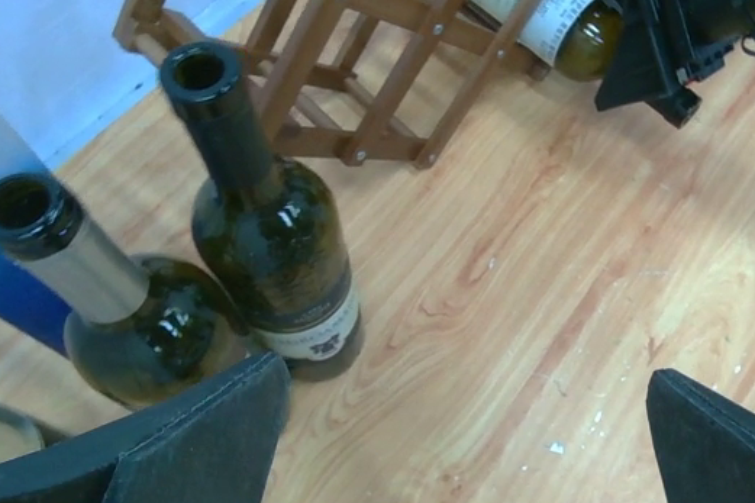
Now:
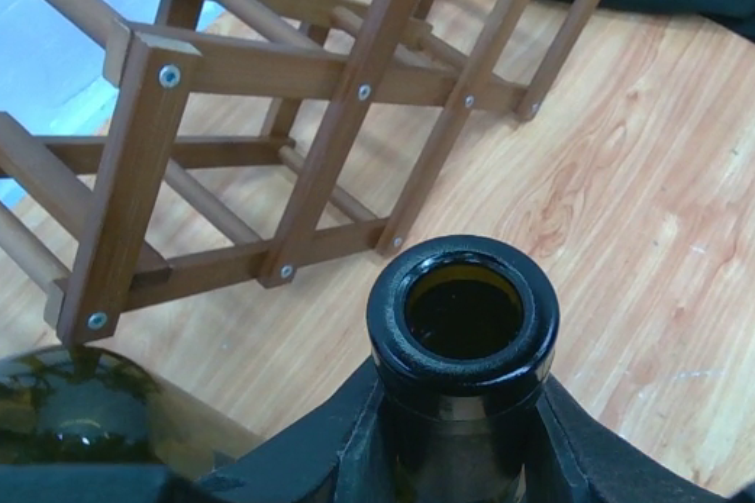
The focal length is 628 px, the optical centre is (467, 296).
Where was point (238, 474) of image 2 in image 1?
on the gripper
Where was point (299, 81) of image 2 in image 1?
[401, 13]
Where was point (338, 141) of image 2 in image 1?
[416, 61]
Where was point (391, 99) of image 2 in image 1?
[451, 41]
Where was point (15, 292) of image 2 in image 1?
[133, 173]
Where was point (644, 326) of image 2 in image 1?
[620, 237]
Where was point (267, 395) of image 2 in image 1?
hidden
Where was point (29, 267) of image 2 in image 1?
hidden
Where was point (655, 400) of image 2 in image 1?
[625, 288]
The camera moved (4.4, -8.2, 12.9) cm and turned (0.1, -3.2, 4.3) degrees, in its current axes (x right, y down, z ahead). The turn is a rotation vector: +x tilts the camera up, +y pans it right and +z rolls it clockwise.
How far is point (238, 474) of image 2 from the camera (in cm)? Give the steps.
Match in image 1: it moves with the camera, so can't triangulate
Depth by eye ≈ 7.9 cm
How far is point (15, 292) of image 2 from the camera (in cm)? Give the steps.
Match in image 1: (133, 173)
Lens distortion: small
Corrected for the turn = (133, 173) rotated by (-0.1, 3.2, -4.3) degrees = (169, 201)
Disparity in x = 169 - 15 = 154 px
Pixels from centre = 169 - 467 = -298 px
Depth = (focal length × move right - pixels from centre × move ahead) / disparity = (628 × 4.4 - (-298) × 12.9) / 154 = (2763.2 - (-3844.2)) / 154 = 6607.4 / 154 = 42.9 cm
